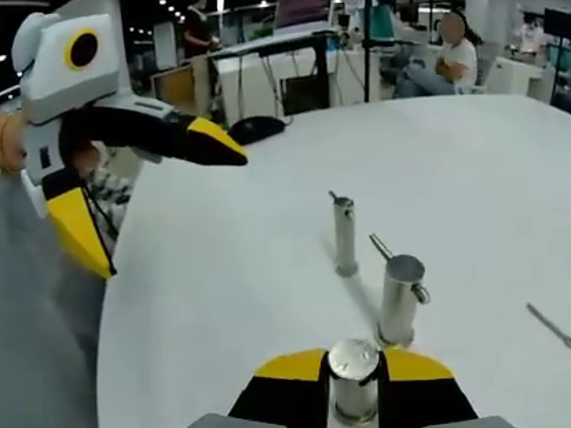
Input: Would the surface at (388, 289) be farther from the viewpoint than the surface at (421, 314)? Format: JSON
Output: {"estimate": false}
Input: Would the surface at (278, 77) be farther from the viewpoint than the surface at (498, 121)? Format: JSON
Output: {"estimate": true}
Input: Would the surface at (240, 337) be farther from the viewpoint than the surface at (369, 69)? Format: JSON
Output: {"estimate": false}
Input: distance camera the surface at (363, 18)
I need it in m. Format: JSON
Output: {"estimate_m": 1.569}
Input: Straight-line distance, the surface at (421, 314) to the surface at (369, 69), in m? Format: JSON
Output: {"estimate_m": 1.960}
Input: Please give distance of the surface at (363, 18) from the surface at (498, 121). I need it in m. Format: JSON
Output: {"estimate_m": 1.550}
